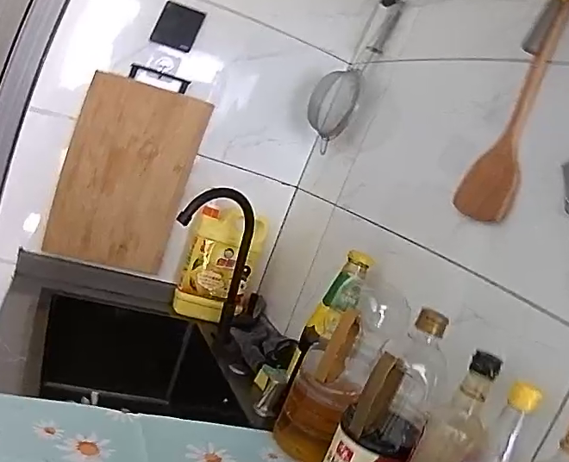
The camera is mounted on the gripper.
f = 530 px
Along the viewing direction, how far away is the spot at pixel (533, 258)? 550 millimetres.
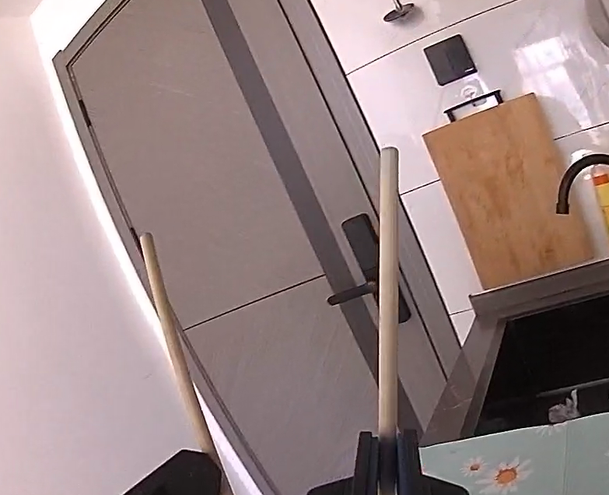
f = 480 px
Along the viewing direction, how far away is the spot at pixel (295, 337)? 1342 millimetres.
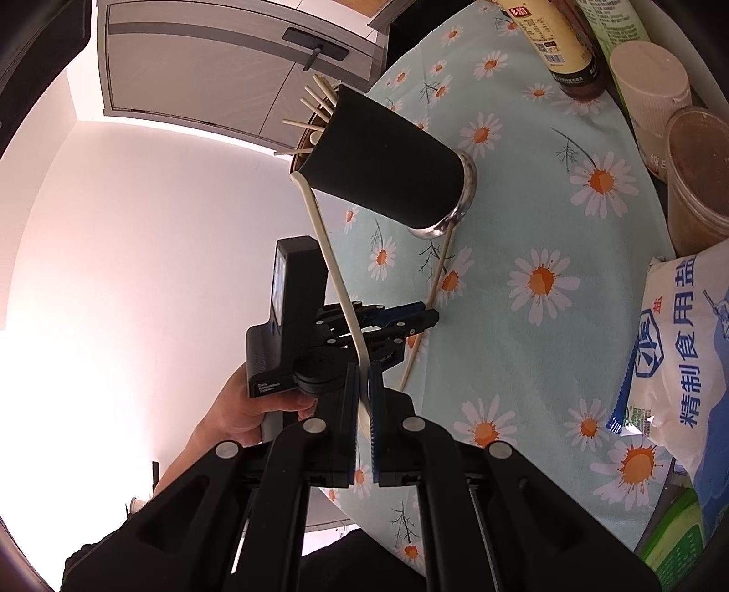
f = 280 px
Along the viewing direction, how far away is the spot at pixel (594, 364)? 137 millimetres.
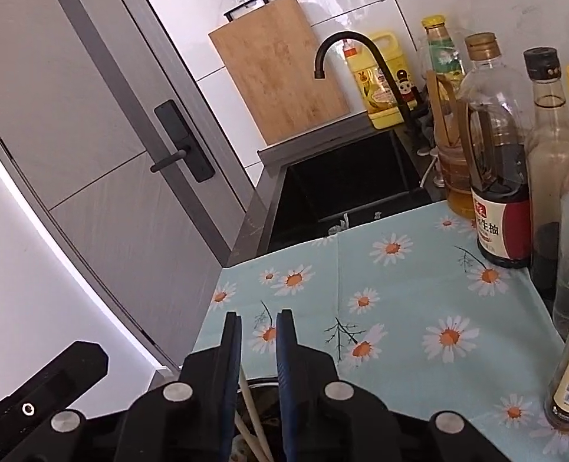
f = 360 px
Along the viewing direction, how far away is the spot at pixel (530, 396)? 245 millimetres.
